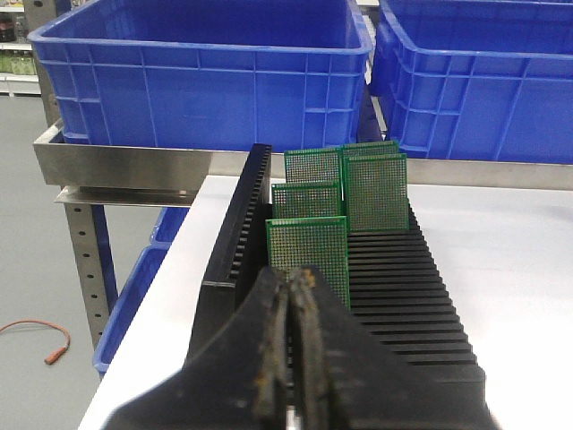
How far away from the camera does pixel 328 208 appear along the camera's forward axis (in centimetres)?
38.9

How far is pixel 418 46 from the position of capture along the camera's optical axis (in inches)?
31.95

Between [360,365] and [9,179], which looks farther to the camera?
[9,179]

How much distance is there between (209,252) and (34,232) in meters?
1.678

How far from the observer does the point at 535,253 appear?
0.469 m

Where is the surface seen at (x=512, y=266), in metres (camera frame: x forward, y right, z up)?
(0.449, 0.228, -0.072)

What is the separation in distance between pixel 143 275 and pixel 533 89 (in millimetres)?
804

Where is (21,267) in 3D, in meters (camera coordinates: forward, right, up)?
(1.621, -0.971, -0.265)

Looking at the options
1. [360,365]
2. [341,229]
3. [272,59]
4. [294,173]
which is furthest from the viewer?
[272,59]

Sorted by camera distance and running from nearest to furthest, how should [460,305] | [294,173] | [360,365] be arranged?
[360,365]
[460,305]
[294,173]

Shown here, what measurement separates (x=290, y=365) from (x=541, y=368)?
303 mm

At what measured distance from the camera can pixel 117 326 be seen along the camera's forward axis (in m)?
0.861

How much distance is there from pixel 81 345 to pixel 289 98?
111.3cm

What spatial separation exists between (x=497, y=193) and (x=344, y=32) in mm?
382

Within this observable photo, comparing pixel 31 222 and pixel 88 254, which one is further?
pixel 31 222

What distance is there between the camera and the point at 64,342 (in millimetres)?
1313

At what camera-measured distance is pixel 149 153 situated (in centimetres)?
61.2

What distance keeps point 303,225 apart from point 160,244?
753mm

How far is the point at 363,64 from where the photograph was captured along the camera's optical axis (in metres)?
0.541

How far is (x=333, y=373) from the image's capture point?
65 millimetres

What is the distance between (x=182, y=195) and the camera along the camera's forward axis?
658 millimetres

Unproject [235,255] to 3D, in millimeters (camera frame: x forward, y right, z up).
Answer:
(294, -35, -41)

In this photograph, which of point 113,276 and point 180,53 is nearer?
point 180,53
